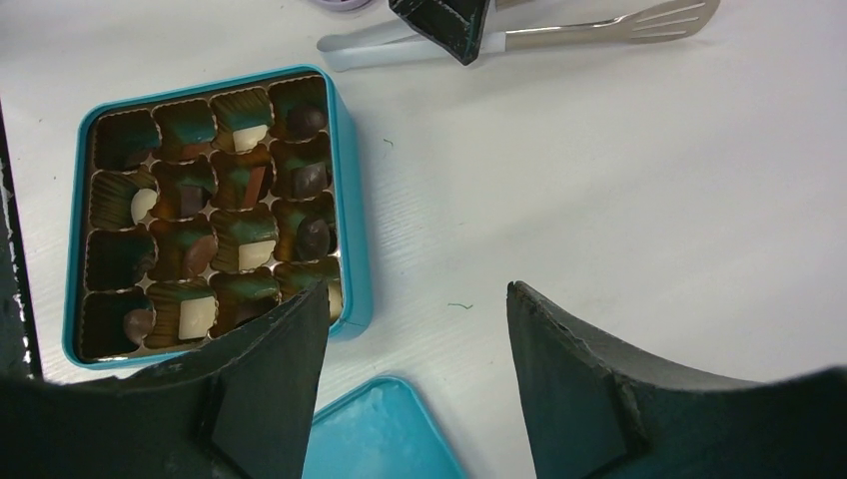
- sideways offset the lid located at <375, 439> vs gripper
Reply in plain English.
- Best guess: 2.9cm left.
- What direction, left or right, puts the gripper in line with the dark oval chocolate located at <198, 256>? Reply in plain English.
- Left, I think.
- How far to the left or right of where the gripper is pointing is the teal box located at <163, 140>? Reply in plain English.
- Something like 18.5cm left.
